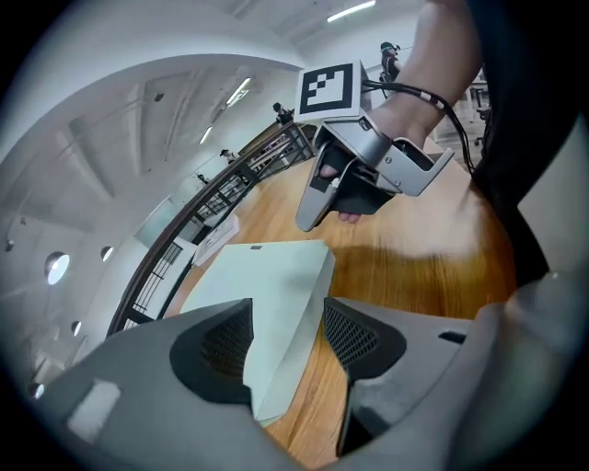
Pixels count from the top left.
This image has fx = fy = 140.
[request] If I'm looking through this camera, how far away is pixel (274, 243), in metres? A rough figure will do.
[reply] 0.26m from the camera.
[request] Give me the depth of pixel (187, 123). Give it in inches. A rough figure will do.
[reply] Pixel (187, 123) sits about 133in away.
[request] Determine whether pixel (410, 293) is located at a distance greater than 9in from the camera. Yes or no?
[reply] No.
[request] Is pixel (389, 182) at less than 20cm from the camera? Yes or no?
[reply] Yes.
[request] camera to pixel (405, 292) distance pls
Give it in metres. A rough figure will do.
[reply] The camera is 0.14m from pixel (405, 292).
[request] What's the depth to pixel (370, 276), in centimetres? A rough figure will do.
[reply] Approximately 18cm.
